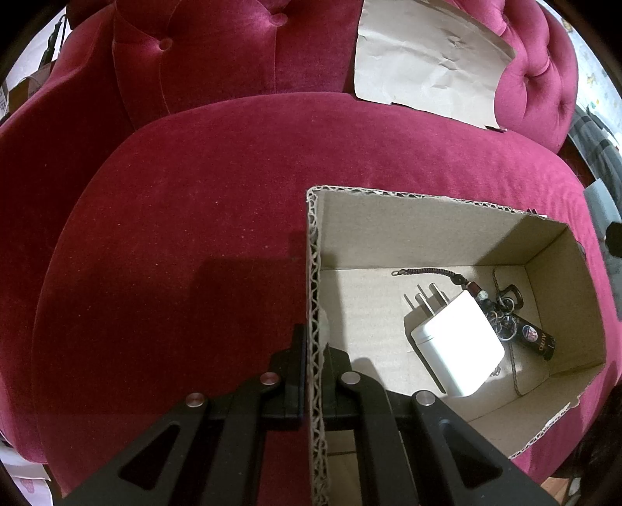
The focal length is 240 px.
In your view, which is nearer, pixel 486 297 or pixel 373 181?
pixel 486 297

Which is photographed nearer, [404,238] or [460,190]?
[404,238]

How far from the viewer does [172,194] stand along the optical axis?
0.599ft

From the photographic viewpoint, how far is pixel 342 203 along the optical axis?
9.7 centimetres

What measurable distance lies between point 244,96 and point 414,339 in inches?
15.63

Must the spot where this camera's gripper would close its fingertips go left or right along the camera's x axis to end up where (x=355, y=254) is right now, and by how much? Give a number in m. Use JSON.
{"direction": "right", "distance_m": 0.028}

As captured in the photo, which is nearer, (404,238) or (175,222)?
(404,238)

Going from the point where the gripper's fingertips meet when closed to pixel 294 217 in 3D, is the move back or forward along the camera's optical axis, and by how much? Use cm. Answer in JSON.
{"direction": "forward", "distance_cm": 3.8}

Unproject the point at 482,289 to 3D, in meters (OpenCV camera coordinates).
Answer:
(0.132, 0.015, 0.143)

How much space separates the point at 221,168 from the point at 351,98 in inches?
8.64

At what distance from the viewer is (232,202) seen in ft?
0.58

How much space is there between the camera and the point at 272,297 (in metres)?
0.14

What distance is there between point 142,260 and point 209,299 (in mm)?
71

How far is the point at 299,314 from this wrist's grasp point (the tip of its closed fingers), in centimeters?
1.1

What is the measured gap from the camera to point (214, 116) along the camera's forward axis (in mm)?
252

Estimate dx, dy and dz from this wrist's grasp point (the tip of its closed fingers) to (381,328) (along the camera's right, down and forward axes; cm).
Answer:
(4.4, 0.0, 0.1)

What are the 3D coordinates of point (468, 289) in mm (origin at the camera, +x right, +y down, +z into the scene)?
(113, 14, 139)

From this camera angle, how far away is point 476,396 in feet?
0.35

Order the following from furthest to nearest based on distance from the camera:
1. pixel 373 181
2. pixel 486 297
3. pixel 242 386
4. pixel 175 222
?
pixel 373 181 → pixel 175 222 → pixel 486 297 → pixel 242 386

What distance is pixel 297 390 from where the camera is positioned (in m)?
0.07

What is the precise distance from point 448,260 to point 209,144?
0.25 m

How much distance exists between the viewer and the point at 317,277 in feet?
0.25

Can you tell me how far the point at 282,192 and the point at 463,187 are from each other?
17.9 cm

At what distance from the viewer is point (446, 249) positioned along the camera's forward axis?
0.424 ft

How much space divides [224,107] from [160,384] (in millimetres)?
335

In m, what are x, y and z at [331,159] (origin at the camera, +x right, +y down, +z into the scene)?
(0.022, -0.100, 0.201)

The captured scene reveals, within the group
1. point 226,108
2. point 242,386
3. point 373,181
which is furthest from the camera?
point 226,108
